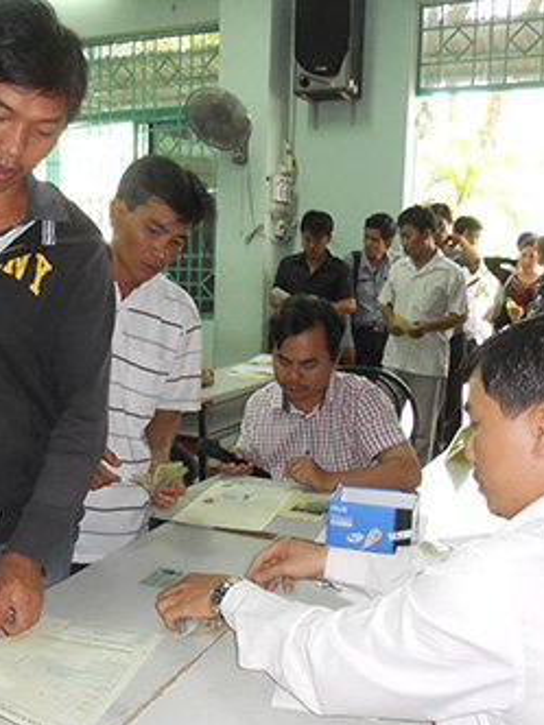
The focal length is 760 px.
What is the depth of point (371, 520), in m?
1.586
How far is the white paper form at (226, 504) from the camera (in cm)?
202.0
